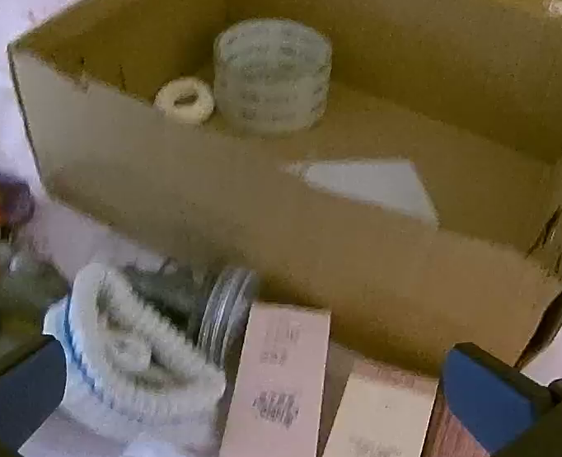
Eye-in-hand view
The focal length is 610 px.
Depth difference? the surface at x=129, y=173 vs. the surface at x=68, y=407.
Around 6.7 cm.
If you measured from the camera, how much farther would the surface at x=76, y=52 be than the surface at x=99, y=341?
Around 12.8 cm.
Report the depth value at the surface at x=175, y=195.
Around 28.5 cm.
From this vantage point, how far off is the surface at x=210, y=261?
Around 31.0 cm.
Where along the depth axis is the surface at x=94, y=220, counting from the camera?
Around 35.3 cm.
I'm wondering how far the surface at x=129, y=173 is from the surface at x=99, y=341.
Around 11.0 cm.
